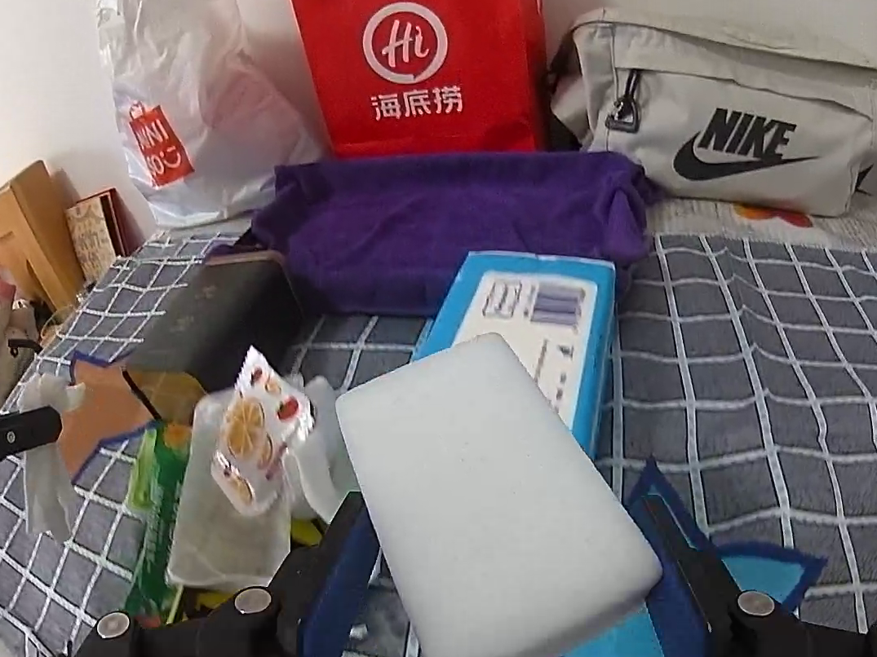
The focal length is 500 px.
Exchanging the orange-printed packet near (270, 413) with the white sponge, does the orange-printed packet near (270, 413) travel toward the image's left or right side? Right
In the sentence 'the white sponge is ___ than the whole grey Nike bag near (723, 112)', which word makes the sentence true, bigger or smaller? Smaller
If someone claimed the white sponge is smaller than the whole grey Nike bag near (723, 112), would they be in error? No
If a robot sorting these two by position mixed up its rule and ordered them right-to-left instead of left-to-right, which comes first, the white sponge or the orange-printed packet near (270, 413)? The white sponge
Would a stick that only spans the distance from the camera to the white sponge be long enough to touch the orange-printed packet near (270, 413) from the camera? No
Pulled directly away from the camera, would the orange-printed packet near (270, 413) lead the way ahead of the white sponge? Yes
